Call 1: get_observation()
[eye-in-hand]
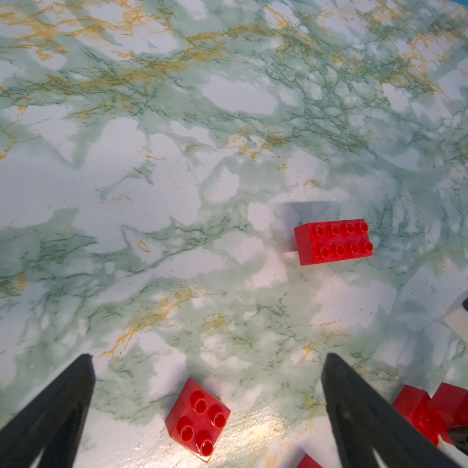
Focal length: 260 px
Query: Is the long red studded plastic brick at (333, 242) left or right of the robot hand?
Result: Looks like right.
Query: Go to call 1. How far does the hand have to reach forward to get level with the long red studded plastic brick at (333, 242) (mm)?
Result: 126 mm more.
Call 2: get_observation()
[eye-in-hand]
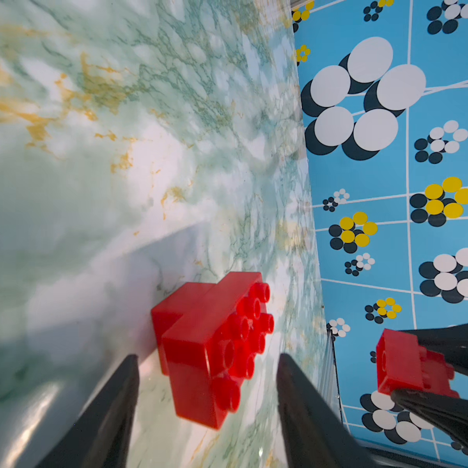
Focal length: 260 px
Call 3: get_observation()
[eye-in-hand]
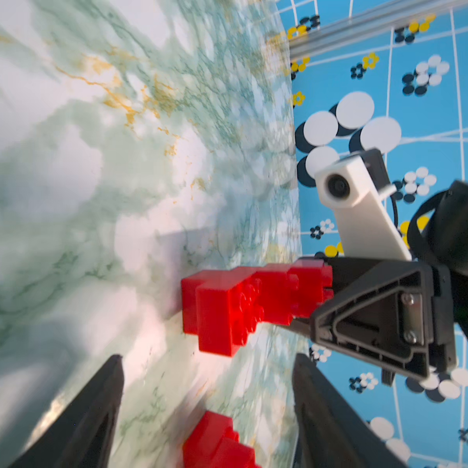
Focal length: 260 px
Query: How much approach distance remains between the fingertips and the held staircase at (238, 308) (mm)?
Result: 40 mm in the pointing direction.
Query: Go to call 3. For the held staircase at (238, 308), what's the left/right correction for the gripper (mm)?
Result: My estimate is 18 mm to the right.
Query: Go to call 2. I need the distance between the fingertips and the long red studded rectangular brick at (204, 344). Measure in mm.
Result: About 12 mm from the long red studded rectangular brick at (204, 344).
